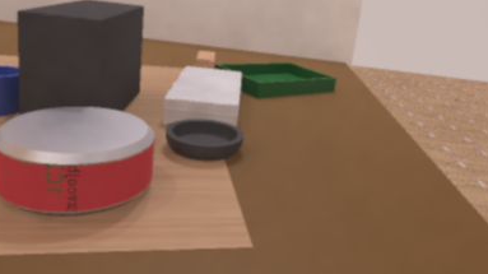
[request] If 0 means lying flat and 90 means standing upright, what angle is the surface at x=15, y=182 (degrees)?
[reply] 90°
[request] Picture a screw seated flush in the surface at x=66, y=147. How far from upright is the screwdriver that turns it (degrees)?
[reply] 1°
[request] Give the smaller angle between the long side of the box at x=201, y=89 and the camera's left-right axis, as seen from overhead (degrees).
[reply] 89°
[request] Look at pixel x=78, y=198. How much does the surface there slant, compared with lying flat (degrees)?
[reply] 90°
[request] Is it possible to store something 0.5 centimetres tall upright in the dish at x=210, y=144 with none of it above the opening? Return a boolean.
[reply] True
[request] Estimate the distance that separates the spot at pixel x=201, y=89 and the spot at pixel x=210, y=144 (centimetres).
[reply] 11.0 centimetres
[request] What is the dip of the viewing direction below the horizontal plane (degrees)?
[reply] 20°
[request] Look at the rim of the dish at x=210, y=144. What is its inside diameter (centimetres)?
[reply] 4.9 centimetres
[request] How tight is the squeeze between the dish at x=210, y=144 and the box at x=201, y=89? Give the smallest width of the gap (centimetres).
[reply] 1.6 centimetres
